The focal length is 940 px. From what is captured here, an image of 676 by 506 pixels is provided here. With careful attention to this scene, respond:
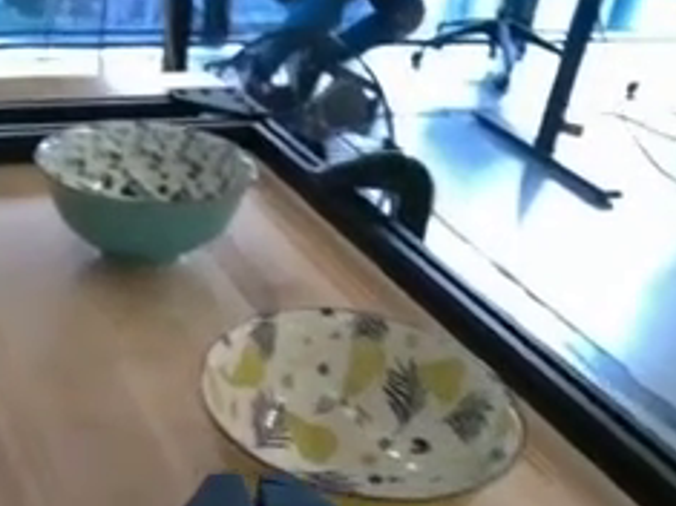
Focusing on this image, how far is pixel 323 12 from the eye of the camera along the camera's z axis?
3.254 meters

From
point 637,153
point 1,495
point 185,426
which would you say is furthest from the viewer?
point 637,153

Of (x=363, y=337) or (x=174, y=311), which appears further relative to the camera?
(x=174, y=311)

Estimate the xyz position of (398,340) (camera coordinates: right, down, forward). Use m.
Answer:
(0.024, 0.038, 0.403)

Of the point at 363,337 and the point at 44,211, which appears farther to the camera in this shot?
the point at 44,211

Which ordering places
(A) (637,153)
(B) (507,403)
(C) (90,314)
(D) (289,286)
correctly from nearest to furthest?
(B) (507,403)
(C) (90,314)
(D) (289,286)
(A) (637,153)

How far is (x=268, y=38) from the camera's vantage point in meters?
3.237

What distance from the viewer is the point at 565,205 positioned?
3.081 meters

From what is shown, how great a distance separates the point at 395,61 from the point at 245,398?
3.623 meters

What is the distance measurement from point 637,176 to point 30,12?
215.7 cm

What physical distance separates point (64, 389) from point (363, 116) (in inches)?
97.86

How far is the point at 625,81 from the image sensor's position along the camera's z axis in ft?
14.116

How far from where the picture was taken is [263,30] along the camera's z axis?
3.457 m

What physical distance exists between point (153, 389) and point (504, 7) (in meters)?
3.724

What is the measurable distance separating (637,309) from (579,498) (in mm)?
2198

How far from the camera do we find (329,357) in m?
0.403

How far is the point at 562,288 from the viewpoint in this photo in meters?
2.552

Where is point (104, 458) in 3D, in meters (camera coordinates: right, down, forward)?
(-0.095, 0.084, 0.370)

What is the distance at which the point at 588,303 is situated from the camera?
2505 millimetres

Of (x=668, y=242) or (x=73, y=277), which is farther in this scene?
(x=668, y=242)

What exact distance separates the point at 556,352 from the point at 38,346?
0.831 feet

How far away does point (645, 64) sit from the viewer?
4.621 m

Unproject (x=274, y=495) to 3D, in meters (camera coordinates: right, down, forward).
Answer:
(-0.007, 0.025, 0.095)
